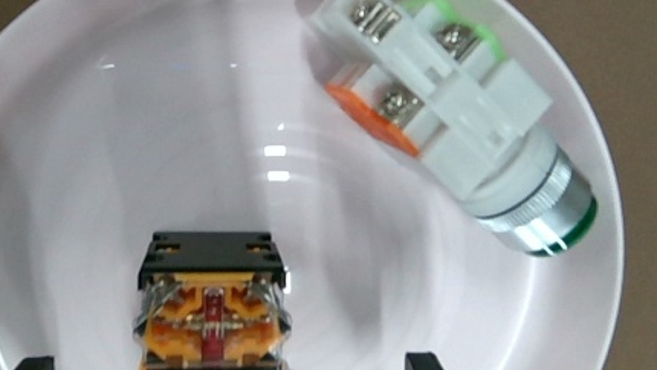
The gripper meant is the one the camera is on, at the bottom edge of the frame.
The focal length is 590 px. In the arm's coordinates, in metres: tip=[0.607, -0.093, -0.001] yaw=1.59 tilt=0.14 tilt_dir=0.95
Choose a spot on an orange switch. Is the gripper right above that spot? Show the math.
Orange switch: pixel (211, 340)
Where the gripper would land: (230, 364)
Error right in the image: about -0.005 m
Error up in the image: about 0.020 m
Image right, in the arm's axes = (cos(yaw), sin(yaw)) = (cos(1.59), sin(1.59)) = (-0.019, 1.000)
Image up, in the arm's axes = (-sin(yaw), cos(yaw)) = (-1.000, -0.019)
Move = error right * image right + error up * image up = -0.005 * (-0.019, 1.000) + 0.020 * (-1.000, -0.019) = (-0.020, -0.005) m
New position = tip + move = (0.607, -0.093) + (-0.020, -0.005) = (0.587, -0.098) m
Length of the move = sqrt((-0.020)^2 + (-0.005)^2) = 0.021 m
Lined up (within 0.02 m)? 0.021 >= 0.02, so no
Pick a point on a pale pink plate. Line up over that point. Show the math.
Pale pink plate: pixel (8, 116)
Where the gripper would land: (230, 364)
Error right in the image: about -0.051 m
Error up in the image: about 0.071 m
Image right, in the arm's axes = (cos(yaw), sin(yaw)) = (cos(1.59), sin(1.59)) = (-0.019, 1.000)
Image up, in the arm's axes = (-sin(yaw), cos(yaw)) = (-1.000, -0.019)
Move = error right * image right + error up * image up = -0.051 * (-0.019, 1.000) + 0.071 * (-1.000, -0.019) = (-0.070, -0.052) m
New position = tip + move = (0.607, -0.093) + (-0.070, -0.052) = (0.537, -0.145) m
Length of the move = sqrt((-0.070)^2 + (-0.052)^2) = 0.087 m
Lined up before moving (within 0.02 m)? 0.087 >= 0.02, so no
